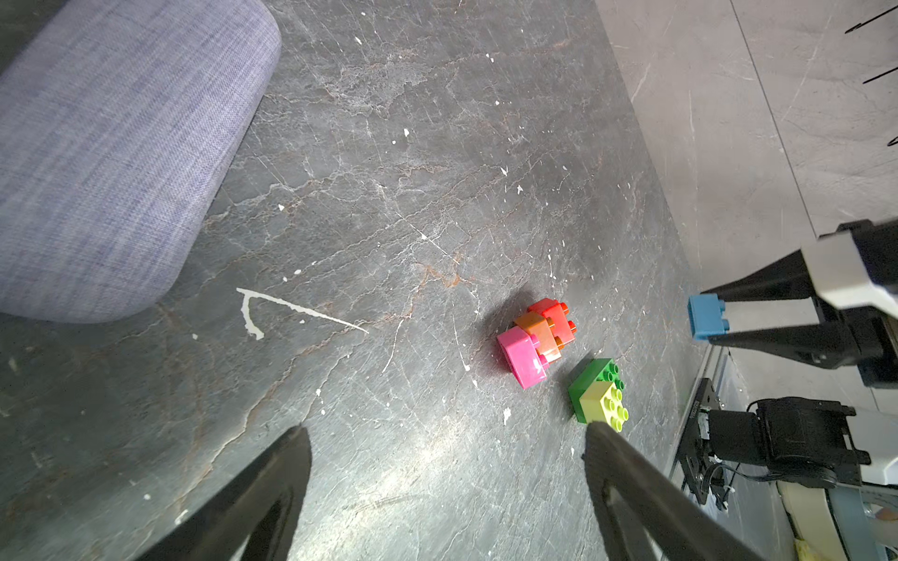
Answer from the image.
Question: Should you shift left or right to be lined up with the blue brick?
Answer: Right

Question: Should you shift left or right to be lined up with the lilac oblong case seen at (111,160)?
Answer: Left

Question: Is moving up or moving down in the wrist cam view what aims the gripper at the lilac oblong case?
Answer: Up

Question: Advance the TCP 90 mm along its approach direction: would it remain short of the lilac oblong case?
Answer: Nope

